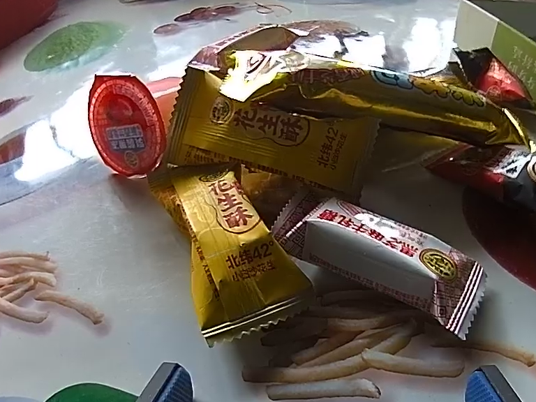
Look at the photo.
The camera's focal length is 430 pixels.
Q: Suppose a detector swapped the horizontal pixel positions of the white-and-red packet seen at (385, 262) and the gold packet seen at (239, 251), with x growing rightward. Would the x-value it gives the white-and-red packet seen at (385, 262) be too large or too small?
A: too small
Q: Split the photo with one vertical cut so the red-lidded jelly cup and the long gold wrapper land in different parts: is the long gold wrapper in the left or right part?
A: right
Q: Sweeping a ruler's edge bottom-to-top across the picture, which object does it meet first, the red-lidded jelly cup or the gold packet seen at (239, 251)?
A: the gold packet
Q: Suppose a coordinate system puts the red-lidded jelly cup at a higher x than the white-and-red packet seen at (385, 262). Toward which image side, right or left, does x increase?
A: left
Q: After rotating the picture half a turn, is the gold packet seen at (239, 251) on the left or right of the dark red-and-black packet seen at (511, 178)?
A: right
